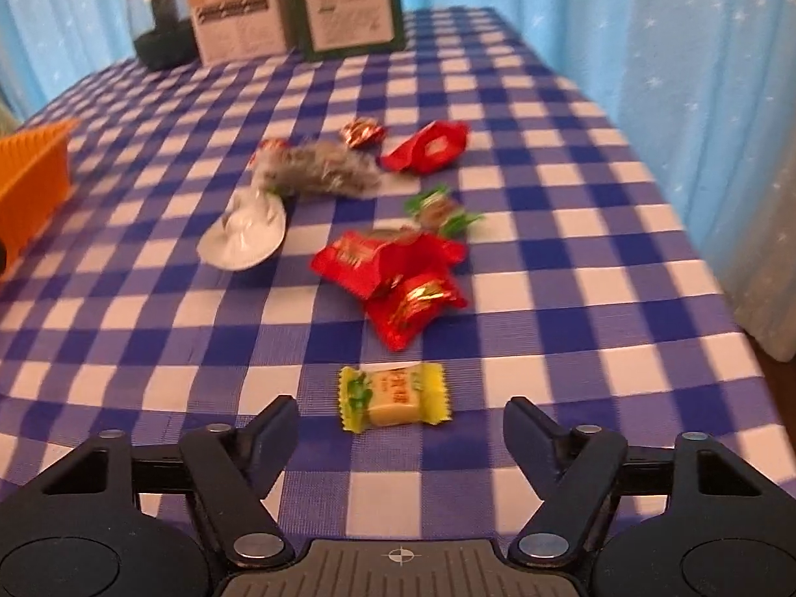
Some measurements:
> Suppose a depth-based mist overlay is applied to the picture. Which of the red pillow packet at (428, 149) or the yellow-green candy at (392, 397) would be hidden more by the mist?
The red pillow packet
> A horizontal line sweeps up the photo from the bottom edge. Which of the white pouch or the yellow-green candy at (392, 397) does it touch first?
The yellow-green candy
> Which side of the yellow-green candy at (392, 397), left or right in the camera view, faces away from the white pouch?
Right
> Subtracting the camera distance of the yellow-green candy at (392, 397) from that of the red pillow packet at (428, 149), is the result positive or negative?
Positive
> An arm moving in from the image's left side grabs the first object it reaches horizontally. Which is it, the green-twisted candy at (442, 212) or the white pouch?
The white pouch
